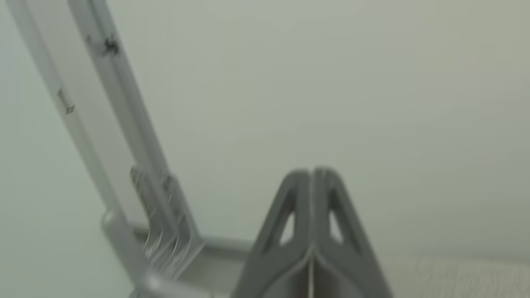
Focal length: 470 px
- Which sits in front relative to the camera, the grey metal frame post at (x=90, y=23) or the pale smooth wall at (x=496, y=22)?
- the pale smooth wall
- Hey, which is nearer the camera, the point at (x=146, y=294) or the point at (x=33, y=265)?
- the point at (x=33, y=265)
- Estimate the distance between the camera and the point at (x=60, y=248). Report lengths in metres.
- 0.723 m
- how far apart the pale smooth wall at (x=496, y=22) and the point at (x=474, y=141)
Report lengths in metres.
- 0.159 m
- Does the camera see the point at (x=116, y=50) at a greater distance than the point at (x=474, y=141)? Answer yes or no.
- yes
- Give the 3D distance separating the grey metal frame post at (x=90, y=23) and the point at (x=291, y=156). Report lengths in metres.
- 0.385 m
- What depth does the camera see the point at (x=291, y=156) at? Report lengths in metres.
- 0.745 m
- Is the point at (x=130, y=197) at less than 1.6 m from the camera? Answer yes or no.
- yes
